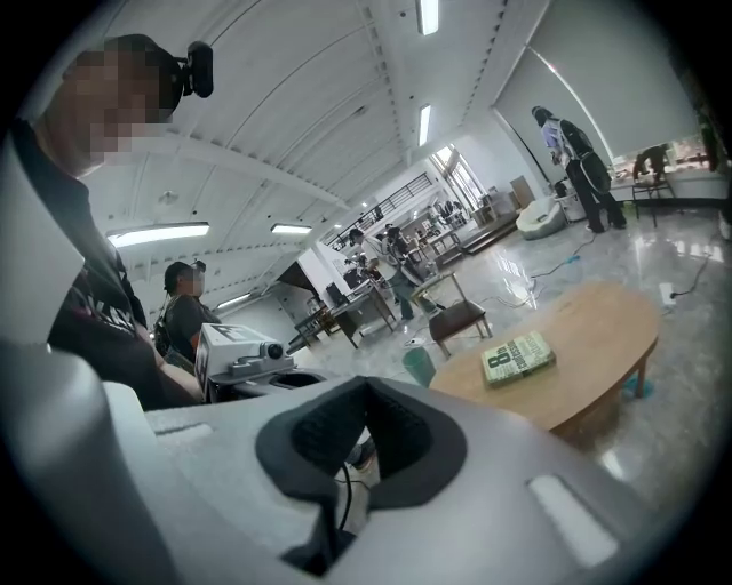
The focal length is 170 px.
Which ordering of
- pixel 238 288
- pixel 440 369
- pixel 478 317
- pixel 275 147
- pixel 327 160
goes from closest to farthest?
pixel 440 369 < pixel 478 317 < pixel 275 147 < pixel 327 160 < pixel 238 288

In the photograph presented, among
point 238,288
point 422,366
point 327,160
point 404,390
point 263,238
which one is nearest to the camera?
point 404,390

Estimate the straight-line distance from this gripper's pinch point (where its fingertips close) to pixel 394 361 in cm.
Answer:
199.8

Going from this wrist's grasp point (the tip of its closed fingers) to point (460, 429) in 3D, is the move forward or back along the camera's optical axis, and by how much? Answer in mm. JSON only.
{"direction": "back", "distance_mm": 56}

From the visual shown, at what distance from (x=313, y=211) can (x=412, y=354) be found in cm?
370.5

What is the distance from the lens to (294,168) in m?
2.147

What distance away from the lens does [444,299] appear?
102.88 inches

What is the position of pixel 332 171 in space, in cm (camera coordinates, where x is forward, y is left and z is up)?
(276.6, 62.6, 218.9)

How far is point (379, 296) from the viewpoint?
2877 millimetres

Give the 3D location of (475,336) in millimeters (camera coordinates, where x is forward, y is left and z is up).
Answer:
(1459, -1033, -431)

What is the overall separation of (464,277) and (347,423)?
3319mm

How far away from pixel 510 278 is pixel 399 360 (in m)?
1.767

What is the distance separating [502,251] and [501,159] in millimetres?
2447

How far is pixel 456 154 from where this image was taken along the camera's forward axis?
4.037m

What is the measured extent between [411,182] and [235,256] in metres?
4.780

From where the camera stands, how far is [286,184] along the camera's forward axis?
2.186m

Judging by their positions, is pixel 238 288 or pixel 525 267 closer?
pixel 525 267

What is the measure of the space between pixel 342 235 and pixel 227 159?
3731mm

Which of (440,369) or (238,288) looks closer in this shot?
(440,369)

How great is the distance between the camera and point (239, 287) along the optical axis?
3.984 metres

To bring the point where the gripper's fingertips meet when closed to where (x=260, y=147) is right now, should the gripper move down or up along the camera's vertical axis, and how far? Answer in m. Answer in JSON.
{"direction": "up", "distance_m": 1.706}

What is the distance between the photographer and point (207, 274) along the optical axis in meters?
2.833

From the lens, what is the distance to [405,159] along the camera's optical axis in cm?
351.2

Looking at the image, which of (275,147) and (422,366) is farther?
(275,147)

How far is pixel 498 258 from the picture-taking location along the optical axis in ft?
8.468

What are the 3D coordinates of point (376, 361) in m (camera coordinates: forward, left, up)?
(2.155, -0.135, -0.918)

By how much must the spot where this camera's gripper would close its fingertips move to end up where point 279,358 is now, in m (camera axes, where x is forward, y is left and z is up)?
(0.083, 0.098, -0.028)
